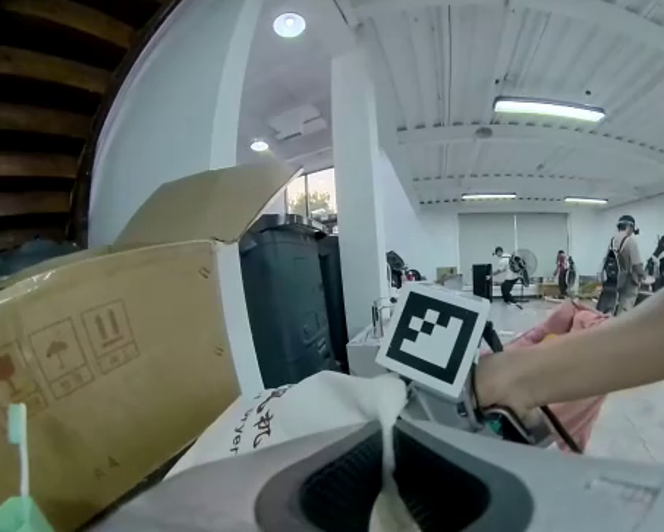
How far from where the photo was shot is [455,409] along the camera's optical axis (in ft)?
0.355

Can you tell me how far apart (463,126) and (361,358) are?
121.07 inches

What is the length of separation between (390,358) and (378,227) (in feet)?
3.950

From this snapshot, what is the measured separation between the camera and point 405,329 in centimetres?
13.9

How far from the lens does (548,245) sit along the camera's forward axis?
11.822 feet

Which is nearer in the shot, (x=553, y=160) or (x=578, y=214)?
(x=553, y=160)

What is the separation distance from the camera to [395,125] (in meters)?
2.473

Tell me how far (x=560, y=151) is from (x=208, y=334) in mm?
4505

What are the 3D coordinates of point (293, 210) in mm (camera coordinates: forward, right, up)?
(5638, -954, 1384)

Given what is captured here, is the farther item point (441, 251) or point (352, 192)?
point (441, 251)

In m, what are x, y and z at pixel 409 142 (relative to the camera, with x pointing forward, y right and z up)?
(2.680, 0.937, 1.649)

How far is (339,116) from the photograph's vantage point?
4.382ft

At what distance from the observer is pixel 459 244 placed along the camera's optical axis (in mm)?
4809

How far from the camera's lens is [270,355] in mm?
847

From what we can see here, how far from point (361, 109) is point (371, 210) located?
67.0cm

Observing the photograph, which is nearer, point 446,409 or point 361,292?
point 446,409

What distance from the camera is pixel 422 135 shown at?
2597mm

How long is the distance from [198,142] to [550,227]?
19.852 feet

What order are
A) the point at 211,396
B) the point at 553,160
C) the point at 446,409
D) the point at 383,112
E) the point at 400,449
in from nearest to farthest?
the point at 400,449, the point at 446,409, the point at 211,396, the point at 383,112, the point at 553,160

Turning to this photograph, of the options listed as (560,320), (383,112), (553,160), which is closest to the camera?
(560,320)

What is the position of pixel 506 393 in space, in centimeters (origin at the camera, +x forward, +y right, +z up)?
(11.3, 12.7, -9.2)

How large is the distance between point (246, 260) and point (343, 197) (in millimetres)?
708

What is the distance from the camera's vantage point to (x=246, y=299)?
2.819 ft
